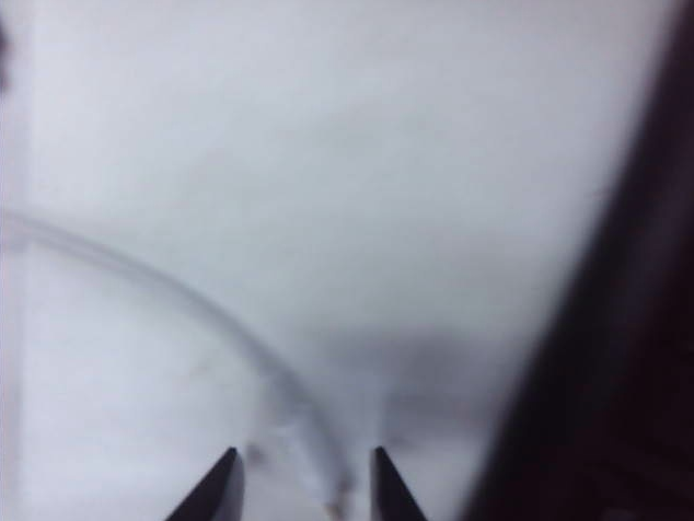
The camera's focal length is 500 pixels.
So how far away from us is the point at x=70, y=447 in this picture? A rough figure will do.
About 11 centimeters.
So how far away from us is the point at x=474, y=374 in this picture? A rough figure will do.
About 11 centimeters.
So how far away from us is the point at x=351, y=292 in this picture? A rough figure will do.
About 11 centimeters.
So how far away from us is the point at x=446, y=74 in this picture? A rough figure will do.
About 10 centimeters.
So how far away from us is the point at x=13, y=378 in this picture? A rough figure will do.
About 10 centimeters.
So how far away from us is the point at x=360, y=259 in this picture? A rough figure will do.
About 11 centimeters.
